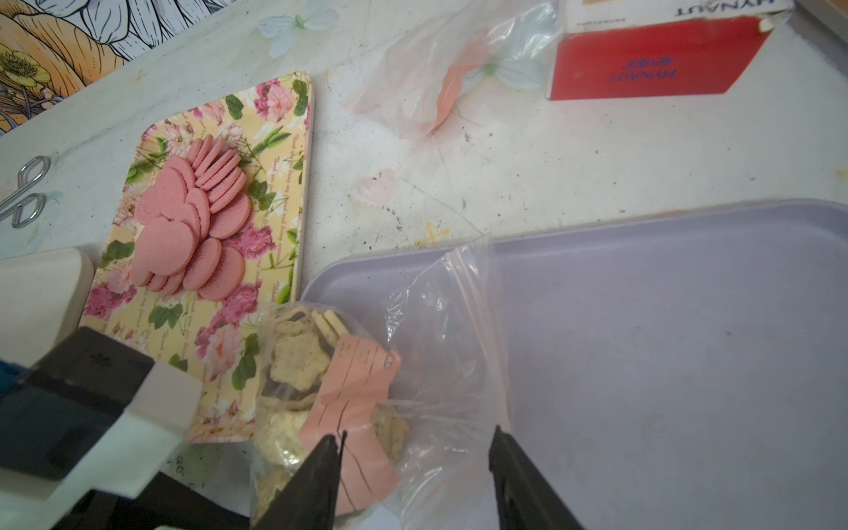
<question>If this picture were projected onto a screen, which side would the floral yellow tray seen at (198, 334) be on for the audience in front: left or right?
A. left B. right</question>
<answer>A</answer>
<question>Which half of the picture would contain the part of the floral yellow tray seen at (198, 334), left or right, after a flip that keeps the left and right edges where they are?
A. right B. left</question>
<answer>B</answer>
